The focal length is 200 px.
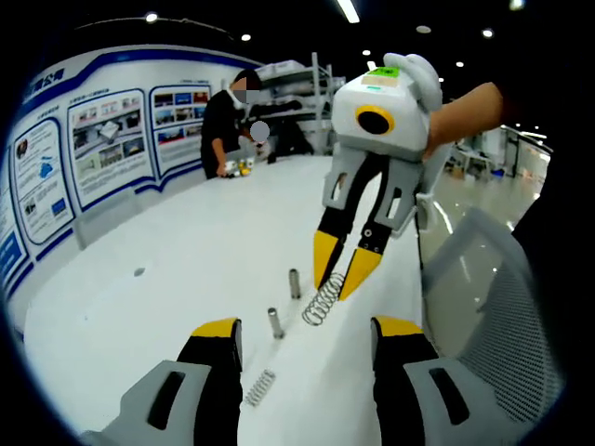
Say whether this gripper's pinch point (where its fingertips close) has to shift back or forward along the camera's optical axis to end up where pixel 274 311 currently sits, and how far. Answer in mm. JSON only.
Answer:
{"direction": "forward", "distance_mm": 106}

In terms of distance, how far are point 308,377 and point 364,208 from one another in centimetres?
52.0

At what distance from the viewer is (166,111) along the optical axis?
1.609 metres

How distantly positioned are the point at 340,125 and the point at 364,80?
44 millimetres

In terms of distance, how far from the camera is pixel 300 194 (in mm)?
771

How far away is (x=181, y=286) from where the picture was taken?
1.100ft

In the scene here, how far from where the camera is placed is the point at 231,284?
0.344m

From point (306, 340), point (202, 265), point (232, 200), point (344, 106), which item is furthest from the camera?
point (232, 200)

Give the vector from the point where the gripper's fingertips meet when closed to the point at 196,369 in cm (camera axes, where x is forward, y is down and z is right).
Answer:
(-6.3, -0.4, -4.4)

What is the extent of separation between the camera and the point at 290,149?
2.282 metres

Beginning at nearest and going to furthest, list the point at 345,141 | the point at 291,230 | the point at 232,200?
1. the point at 345,141
2. the point at 291,230
3. the point at 232,200

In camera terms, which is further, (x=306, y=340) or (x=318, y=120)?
(x=318, y=120)

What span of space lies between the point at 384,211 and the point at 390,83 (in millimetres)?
97

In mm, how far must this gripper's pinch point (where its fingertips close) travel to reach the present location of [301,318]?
176

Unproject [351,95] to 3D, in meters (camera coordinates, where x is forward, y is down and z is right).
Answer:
(0.106, -0.088, 0.033)

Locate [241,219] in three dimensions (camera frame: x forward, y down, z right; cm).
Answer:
(60.0, -2.6, -19.3)

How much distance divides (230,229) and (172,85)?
7.945 ft

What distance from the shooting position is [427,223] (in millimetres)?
1015

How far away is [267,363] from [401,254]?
1.110 feet

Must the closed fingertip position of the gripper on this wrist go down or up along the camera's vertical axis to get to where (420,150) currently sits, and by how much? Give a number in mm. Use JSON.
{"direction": "up", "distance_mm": 117}

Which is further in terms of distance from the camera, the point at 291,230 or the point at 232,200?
the point at 232,200

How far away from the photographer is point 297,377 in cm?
19.0

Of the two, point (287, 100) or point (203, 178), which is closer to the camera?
point (287, 100)

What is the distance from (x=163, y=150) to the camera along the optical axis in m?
1.743

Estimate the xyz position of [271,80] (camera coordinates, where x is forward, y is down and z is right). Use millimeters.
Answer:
(2135, -2033, -420)

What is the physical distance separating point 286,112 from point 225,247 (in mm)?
2221

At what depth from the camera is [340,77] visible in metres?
2.597
